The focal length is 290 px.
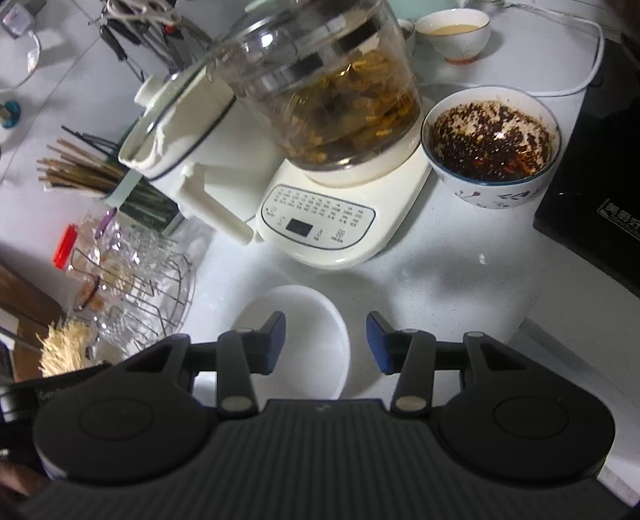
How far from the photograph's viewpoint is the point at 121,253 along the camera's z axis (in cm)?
31.9

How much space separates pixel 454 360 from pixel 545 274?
172 millimetres

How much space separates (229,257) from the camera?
37.4 cm

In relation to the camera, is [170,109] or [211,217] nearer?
[170,109]

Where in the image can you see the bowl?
(304, 332)

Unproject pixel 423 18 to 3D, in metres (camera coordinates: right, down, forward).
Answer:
(0.157, -0.361, 0.348)

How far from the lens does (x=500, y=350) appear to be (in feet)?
0.240

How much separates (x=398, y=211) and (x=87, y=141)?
1.642ft

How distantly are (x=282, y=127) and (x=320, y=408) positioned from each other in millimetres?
227

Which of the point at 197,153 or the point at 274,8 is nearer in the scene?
the point at 274,8

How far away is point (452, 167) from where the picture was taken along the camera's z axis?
9.80 inches

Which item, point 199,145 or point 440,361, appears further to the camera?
point 199,145

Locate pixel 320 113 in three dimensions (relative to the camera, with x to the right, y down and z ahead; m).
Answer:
(-0.003, -0.101, 0.210)

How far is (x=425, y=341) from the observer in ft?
0.284

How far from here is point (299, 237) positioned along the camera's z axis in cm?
28.0

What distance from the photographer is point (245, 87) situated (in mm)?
199

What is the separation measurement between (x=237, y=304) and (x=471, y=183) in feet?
0.884

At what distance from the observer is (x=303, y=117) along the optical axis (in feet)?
0.710
